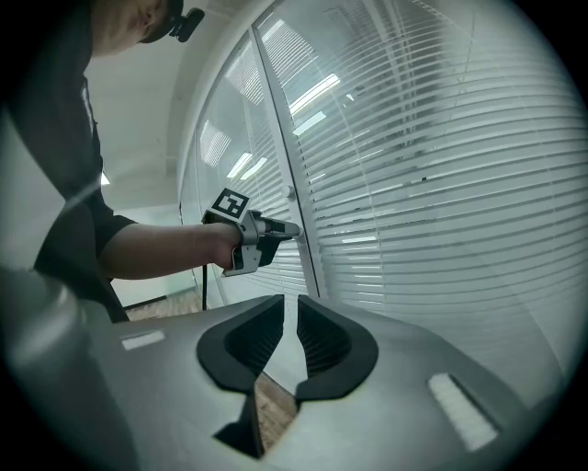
> From where this photo was taken, how far away is point (370,257)?
Options: 9.5 inches | 17.1 inches
9.5 inches
> From where this photo was taken, how far away is point (373,309)?
Options: 18.7 inches | 9.5 inches
9.5 inches
> From where this photo was taken, how far away is point (175,194)?
Options: 210.6 inches | 100.5 inches
100.5 inches
> From where this photo was taken, how far away is point (220,157)?
Options: 23.5 inches | 53.3 inches | 80.3 inches | 35.4 inches
23.5 inches
